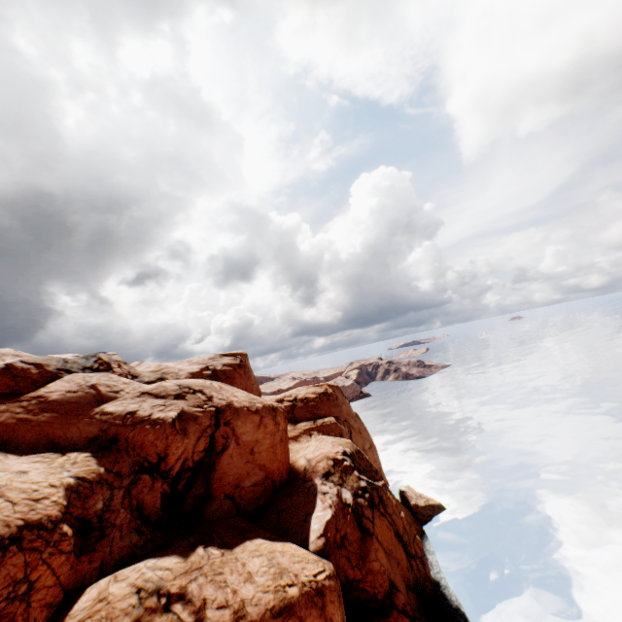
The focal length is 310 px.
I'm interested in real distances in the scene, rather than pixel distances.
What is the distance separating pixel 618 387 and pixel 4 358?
372ft

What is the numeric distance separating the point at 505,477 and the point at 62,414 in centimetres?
5765

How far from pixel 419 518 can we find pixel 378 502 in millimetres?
18316

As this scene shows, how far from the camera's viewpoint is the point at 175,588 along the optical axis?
51.2 ft

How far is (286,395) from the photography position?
51219mm

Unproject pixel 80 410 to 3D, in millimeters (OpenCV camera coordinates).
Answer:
(-17592, 7592, 23703)

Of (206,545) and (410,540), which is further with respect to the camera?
(410,540)

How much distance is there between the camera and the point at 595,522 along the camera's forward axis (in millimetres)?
35406

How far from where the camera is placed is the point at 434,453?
204 feet

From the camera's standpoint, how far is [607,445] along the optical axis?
5028 cm

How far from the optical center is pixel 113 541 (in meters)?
18.2

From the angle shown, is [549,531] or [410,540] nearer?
[410,540]

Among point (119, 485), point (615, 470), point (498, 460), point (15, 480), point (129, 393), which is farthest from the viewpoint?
point (498, 460)

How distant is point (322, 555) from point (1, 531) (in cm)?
1821

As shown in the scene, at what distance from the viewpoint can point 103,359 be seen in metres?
30.4

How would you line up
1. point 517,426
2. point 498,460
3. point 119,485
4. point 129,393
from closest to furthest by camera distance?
point 119,485
point 129,393
point 498,460
point 517,426

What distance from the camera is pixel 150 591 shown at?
15.2 m

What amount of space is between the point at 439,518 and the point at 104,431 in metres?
42.8

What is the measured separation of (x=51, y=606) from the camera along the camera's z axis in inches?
564

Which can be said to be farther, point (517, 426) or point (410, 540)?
point (517, 426)

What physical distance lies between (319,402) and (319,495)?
23.4m

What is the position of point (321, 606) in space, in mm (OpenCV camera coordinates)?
(576, 16697, 17547)

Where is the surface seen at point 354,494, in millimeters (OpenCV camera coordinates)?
(3889, 16475, 27969)
